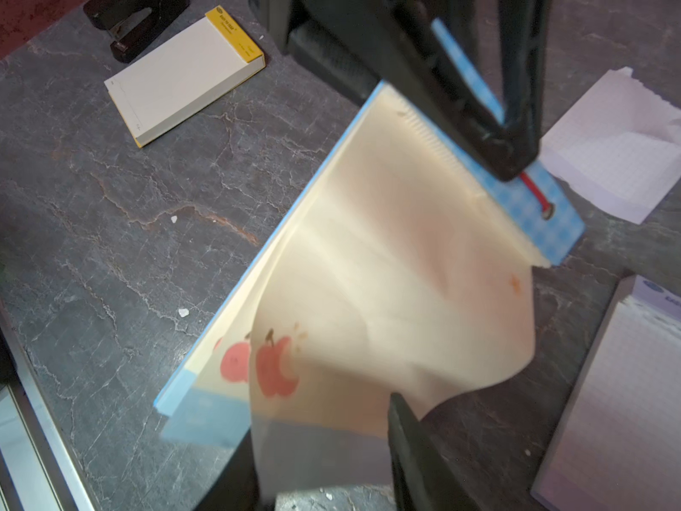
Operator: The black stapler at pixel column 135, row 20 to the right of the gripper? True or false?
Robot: False
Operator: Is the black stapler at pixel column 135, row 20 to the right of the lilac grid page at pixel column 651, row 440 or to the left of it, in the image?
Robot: Left
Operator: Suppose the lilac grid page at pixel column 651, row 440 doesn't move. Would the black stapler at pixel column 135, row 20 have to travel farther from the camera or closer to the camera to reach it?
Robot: Closer
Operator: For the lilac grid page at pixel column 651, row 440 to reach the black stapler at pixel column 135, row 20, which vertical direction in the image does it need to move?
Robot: Up
